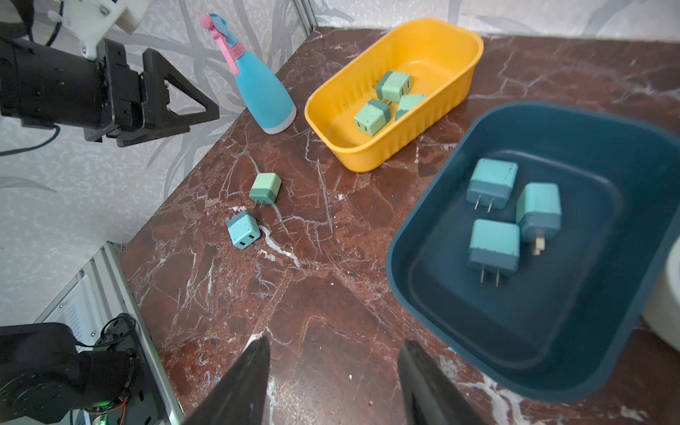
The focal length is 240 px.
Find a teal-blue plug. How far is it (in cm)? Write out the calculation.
Location: (539, 207)
Endpoints: (536, 255), (540, 183)
Apparent size = sqrt((540 - 536)^2 + (255 - 183)^2) = 72 px
True size ≈ 6.6 cm
Depth = focal length * true size / apparent size = 240 * 6.6 / 72 = 22.0 cm
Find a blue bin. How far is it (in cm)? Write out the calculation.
Location: (542, 331)
Endpoints: (471, 362), (602, 114)
Apparent size = sqrt((602 - 471)^2 + (362 - 114)^2) = 280 px
True size ≈ 24.4 cm
Depth = focal length * true size / apparent size = 240 * 24.4 / 280 = 20.9 cm
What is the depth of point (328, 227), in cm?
35.3
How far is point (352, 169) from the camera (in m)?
0.36
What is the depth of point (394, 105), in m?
0.40
